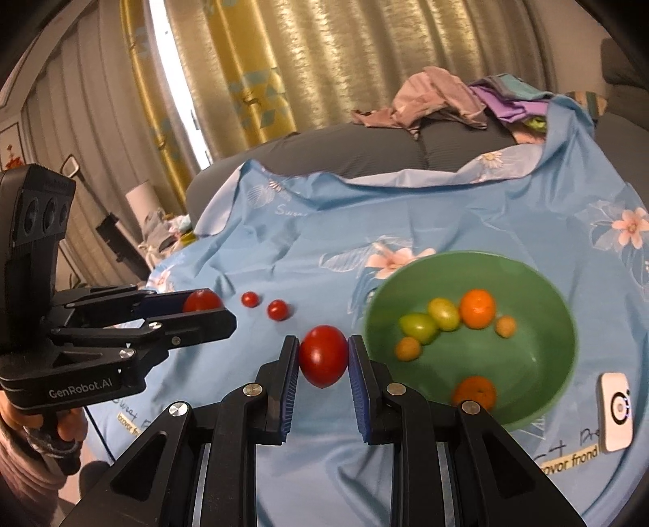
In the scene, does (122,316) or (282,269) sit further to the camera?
(282,269)

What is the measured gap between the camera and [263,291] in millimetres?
421

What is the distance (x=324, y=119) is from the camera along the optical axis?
2.949ft

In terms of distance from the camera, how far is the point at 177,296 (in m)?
0.142

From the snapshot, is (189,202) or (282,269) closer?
(282,269)

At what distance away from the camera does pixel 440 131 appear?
51.2cm

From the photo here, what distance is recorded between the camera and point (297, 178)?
59.0cm

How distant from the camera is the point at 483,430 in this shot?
54 millimetres

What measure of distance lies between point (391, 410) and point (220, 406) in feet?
0.183

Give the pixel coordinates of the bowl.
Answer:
(540,279)

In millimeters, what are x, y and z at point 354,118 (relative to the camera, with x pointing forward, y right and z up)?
(612, 89, 462)

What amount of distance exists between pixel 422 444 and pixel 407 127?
679mm

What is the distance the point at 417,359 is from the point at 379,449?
105 mm

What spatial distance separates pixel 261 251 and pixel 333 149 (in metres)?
0.344

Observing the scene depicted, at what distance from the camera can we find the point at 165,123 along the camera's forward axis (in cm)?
86.9

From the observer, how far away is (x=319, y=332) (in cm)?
11.6

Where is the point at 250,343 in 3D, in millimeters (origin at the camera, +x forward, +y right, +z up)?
(336, -104, -93)

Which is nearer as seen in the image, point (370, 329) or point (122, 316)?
point (122, 316)
